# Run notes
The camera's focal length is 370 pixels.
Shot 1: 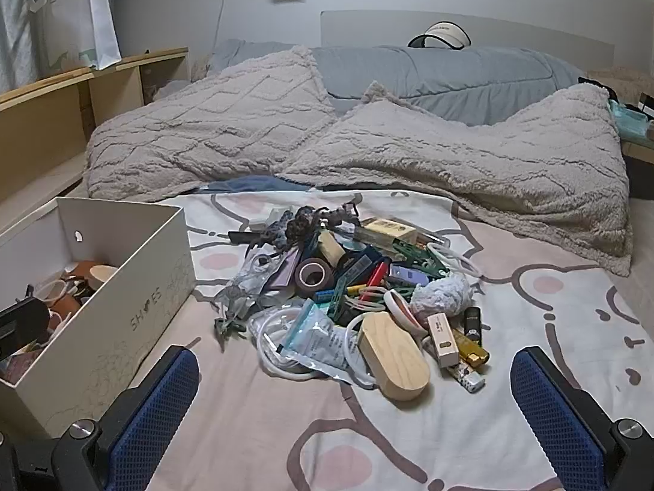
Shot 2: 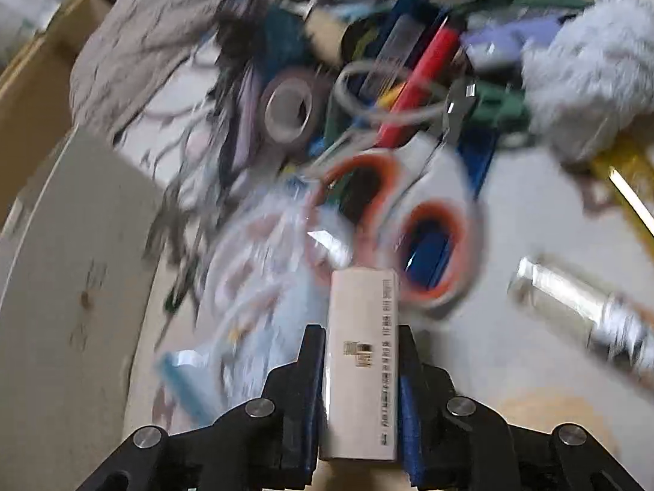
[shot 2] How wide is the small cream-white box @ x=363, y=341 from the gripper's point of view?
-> 0.020 metres.
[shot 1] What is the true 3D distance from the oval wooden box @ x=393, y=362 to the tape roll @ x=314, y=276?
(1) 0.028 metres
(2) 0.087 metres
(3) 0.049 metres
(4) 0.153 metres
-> (4) 0.153 metres
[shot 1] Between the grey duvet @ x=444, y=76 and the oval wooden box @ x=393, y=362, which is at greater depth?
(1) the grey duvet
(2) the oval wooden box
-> (1) the grey duvet
